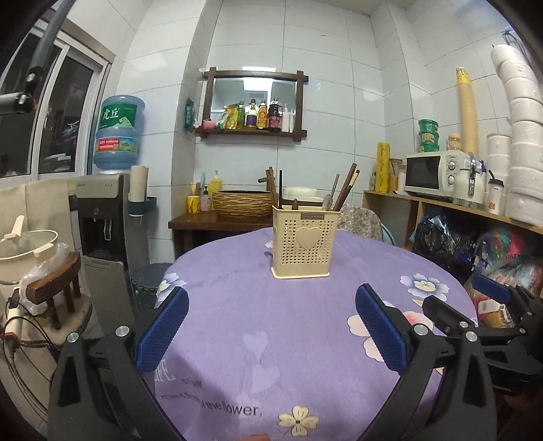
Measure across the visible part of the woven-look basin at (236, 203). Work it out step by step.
Real span: about 13.8 cm
Opposite edges: (241, 190), (241, 217)
Span in the image = 217 - 190 = 27 px
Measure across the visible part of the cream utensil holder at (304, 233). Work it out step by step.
Real span: about 13.5 cm
Opposite edges: (273, 242), (333, 243)
Span in the image = sqrt((333 - 273)^2 + (243 - 242)^2) = 60 px
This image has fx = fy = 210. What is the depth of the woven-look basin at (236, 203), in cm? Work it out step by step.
Depth = focal length * real span / span in the image = 210 * 13.8 / 27 = 107.3 cm
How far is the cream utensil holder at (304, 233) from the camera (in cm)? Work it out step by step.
Depth = focal length * real span / span in the image = 210 * 13.5 / 60 = 47.2 cm
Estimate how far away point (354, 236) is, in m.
0.807
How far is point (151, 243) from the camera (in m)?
1.070
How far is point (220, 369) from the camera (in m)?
0.202
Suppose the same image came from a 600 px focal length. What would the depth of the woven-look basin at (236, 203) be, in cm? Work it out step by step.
Depth = focal length * real span / span in the image = 600 * 13.8 / 27 = 306.7 cm
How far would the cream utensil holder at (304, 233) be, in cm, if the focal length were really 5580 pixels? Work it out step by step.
Depth = focal length * real span / span in the image = 5580 * 13.5 / 60 = 1255.5 cm
